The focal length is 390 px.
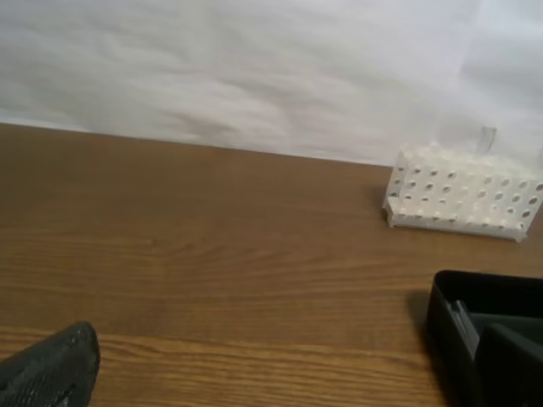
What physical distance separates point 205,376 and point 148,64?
0.457 metres

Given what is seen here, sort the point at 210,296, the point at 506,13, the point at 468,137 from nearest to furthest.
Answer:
the point at 210,296 < the point at 506,13 < the point at 468,137

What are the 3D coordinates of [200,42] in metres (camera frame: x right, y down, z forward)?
(-0.099, -0.228, 0.552)

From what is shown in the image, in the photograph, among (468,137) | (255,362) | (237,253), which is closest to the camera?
(255,362)

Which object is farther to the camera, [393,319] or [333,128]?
[333,128]

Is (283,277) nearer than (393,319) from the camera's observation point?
No

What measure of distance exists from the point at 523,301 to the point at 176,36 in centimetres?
52.9

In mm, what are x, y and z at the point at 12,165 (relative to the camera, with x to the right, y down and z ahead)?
(-330, -48, 504)

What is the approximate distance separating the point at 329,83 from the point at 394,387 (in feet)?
1.417

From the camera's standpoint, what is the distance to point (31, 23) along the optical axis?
0.545 metres

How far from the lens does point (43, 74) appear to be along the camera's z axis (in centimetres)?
58.2

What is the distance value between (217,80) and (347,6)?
0.688 feet

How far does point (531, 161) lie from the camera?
2.085ft

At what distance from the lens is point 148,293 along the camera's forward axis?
0.341 m

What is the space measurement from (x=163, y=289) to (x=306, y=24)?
402mm

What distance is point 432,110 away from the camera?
596mm

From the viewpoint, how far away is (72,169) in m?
0.513

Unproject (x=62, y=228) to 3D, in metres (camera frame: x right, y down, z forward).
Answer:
(-0.215, 0.025, 0.406)

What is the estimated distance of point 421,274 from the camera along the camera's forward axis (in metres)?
0.406

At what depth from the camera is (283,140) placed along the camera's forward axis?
627 millimetres

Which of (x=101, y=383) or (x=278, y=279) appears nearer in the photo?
(x=101, y=383)

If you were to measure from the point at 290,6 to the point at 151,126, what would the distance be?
0.905 ft

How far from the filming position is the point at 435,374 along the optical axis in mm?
299
